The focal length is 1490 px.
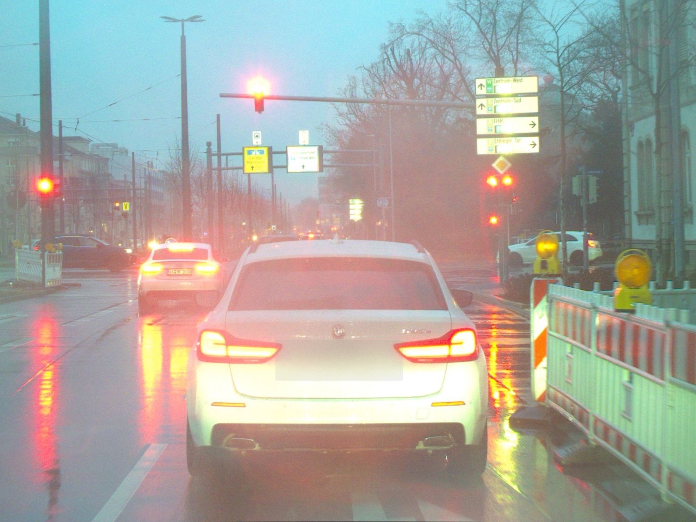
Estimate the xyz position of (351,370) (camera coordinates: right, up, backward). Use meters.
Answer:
(0.02, -0.58, -7.99)

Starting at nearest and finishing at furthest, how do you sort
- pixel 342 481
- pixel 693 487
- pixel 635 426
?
pixel 693 487
pixel 342 481
pixel 635 426

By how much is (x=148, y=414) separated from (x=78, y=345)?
21.2 inches

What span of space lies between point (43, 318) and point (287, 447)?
146cm

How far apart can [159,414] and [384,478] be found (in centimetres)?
125

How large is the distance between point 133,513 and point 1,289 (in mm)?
32713

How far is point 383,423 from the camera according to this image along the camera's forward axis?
795 centimetres

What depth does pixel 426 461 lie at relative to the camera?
26.1ft

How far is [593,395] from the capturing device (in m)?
10.4

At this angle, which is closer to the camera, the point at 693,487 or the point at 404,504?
the point at 693,487

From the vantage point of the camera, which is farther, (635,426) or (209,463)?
(635,426)

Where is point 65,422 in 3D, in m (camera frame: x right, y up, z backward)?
(-1.48, -0.84, -7.82)

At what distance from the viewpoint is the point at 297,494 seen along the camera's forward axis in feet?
26.0

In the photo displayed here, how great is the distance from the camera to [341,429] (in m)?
7.93

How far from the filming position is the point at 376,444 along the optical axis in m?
7.99

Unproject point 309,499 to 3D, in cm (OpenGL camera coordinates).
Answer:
(-21, -126, -792)

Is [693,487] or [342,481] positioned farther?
[342,481]

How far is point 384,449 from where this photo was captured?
7.99 metres

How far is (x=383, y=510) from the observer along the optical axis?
796 centimetres

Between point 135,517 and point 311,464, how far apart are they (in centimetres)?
98

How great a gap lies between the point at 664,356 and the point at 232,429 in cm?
237

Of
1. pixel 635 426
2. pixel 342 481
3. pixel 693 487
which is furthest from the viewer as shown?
pixel 635 426

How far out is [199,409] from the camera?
7973 millimetres
